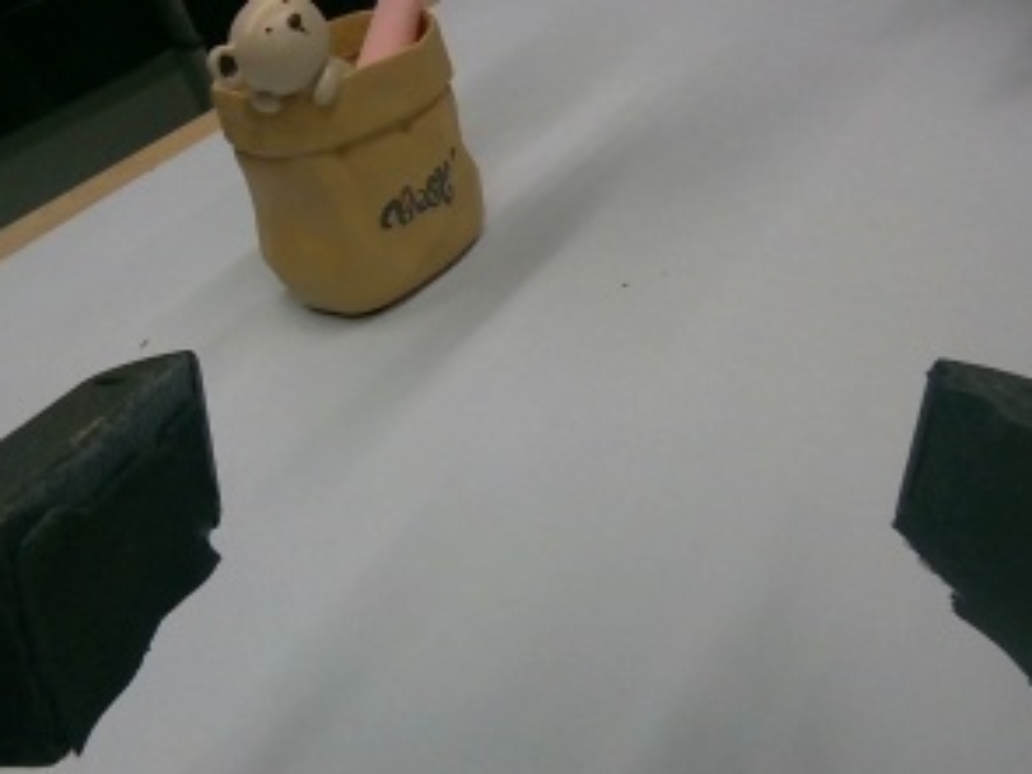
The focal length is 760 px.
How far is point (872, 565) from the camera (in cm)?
16.2
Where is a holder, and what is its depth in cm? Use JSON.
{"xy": [355, 169], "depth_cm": 23.6}
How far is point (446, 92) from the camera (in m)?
0.254
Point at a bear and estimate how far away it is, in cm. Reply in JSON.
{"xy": [278, 47], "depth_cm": 20.4}
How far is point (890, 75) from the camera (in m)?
0.326
